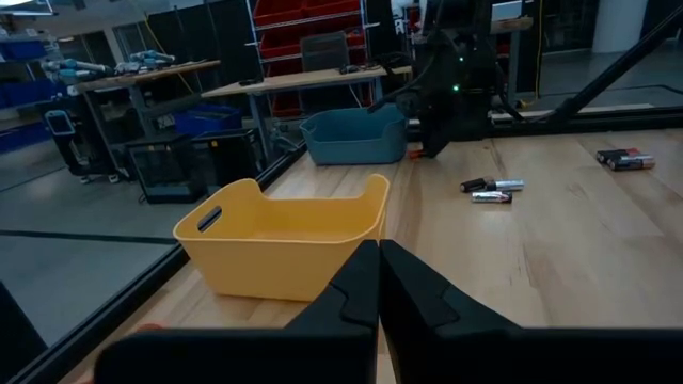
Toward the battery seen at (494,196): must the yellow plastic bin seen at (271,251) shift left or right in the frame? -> right
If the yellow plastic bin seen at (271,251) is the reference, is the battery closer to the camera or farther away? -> farther
